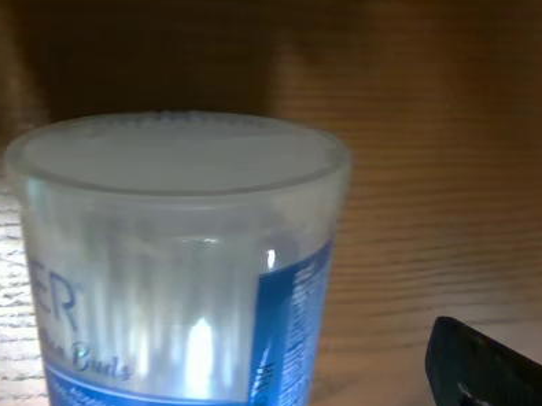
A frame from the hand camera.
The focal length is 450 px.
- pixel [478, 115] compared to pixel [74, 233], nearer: pixel [74, 233]
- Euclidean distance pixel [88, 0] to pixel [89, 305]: 88 mm
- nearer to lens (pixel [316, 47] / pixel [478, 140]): pixel [316, 47]
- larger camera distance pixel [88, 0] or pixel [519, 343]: pixel [519, 343]
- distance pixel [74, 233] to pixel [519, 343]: 253 mm
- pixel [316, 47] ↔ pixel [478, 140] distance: 87 mm
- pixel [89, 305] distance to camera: 89 mm
